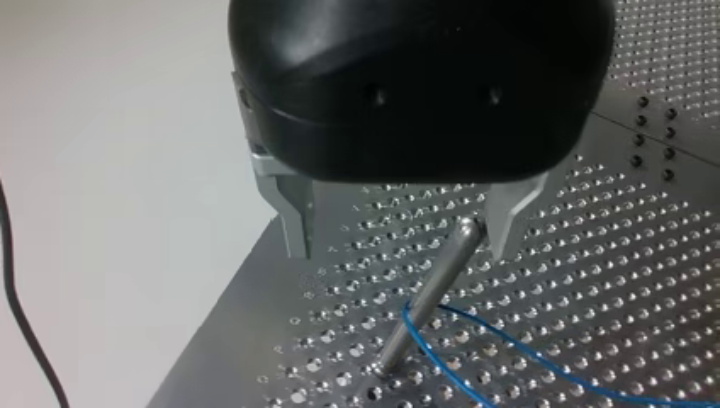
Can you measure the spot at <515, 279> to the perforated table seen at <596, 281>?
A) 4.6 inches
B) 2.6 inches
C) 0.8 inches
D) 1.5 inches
B
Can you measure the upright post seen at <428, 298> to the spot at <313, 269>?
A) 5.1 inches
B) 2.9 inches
A
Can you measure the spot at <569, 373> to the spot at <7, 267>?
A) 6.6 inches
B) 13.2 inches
B
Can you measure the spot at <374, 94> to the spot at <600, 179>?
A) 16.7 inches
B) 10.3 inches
A
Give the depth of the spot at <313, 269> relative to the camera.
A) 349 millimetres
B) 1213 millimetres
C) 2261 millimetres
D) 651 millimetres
A
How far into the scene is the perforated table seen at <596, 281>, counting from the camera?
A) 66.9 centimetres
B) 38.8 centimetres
B
